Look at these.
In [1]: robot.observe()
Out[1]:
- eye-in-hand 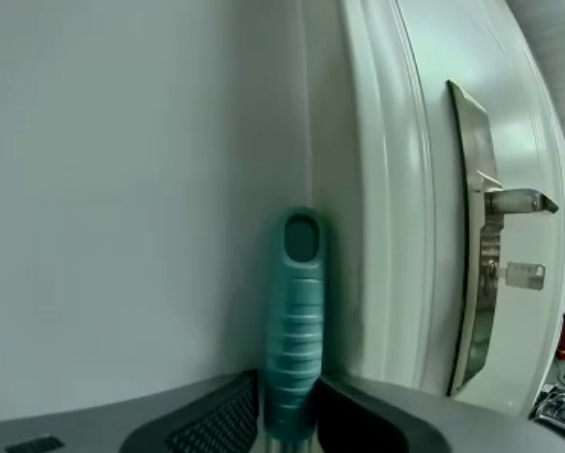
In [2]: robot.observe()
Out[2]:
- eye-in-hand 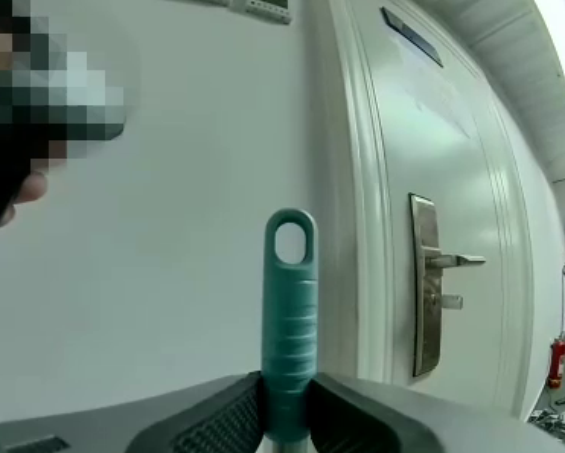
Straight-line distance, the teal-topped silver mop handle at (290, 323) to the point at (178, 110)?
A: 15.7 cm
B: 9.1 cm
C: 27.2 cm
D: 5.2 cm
C: 27.2 cm
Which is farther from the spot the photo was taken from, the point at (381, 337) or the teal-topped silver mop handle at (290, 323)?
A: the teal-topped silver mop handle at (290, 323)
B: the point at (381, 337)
B: the point at (381, 337)
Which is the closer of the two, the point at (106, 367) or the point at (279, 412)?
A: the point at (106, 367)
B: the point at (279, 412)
B: the point at (279, 412)
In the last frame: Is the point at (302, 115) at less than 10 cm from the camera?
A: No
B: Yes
A: No
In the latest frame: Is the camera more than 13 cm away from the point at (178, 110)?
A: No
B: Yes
B: Yes
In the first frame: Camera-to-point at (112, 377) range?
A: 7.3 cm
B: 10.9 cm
A: 7.3 cm
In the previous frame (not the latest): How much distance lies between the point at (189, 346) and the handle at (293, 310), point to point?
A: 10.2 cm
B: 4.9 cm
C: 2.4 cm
B: 4.9 cm
